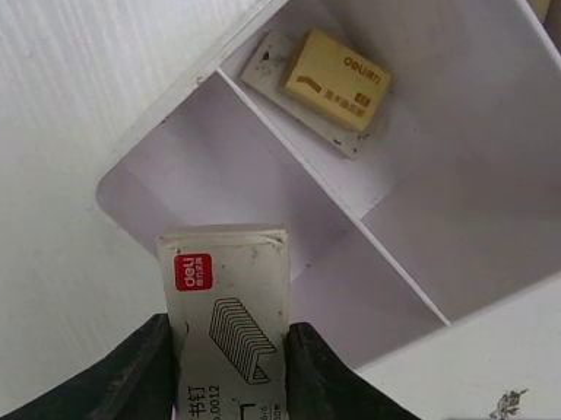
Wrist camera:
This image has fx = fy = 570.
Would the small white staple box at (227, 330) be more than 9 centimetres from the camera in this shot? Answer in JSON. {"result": true}
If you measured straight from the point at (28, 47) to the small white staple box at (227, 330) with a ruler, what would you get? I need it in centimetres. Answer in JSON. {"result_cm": 13.2}
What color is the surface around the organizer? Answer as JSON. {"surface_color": "white"}
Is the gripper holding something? Yes, it is.
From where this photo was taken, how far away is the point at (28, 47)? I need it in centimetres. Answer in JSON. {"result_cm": 20.0}
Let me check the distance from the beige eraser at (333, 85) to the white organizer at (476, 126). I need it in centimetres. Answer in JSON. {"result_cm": 4.9}
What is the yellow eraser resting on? The yellow eraser is on top of a smudged off-white block.
